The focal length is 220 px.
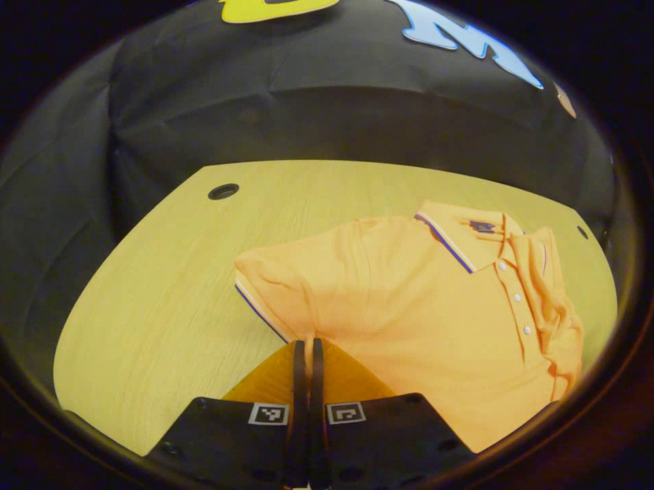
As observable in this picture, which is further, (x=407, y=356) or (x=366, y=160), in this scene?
(x=366, y=160)

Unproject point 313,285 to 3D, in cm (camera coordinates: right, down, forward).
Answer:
(-1.1, 4.0, 18.6)

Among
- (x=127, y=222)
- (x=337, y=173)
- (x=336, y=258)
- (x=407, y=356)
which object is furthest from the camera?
(x=127, y=222)

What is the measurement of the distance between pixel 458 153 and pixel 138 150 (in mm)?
905

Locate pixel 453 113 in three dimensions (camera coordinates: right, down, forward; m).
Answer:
(0.280, -0.319, 0.325)

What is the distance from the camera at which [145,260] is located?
0.723 feet

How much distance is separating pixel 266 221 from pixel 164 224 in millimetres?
183

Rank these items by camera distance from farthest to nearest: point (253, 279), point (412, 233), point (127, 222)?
1. point (127, 222)
2. point (412, 233)
3. point (253, 279)

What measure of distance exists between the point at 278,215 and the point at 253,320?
0.167m

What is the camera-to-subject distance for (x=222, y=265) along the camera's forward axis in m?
0.217

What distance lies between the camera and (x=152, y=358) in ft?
0.418

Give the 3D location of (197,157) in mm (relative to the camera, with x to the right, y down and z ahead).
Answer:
(-341, -271, 464)

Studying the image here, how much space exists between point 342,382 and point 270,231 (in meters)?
0.211

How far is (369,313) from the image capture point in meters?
0.167

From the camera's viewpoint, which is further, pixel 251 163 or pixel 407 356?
pixel 251 163

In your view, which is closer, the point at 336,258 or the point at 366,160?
the point at 336,258

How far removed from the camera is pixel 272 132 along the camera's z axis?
414mm

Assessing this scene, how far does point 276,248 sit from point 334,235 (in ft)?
0.215

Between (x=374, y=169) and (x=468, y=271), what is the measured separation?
0.301m

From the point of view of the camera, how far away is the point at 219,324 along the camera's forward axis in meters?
0.166

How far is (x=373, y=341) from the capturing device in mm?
150

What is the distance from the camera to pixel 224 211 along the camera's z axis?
0.300 metres

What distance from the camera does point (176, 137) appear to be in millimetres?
419
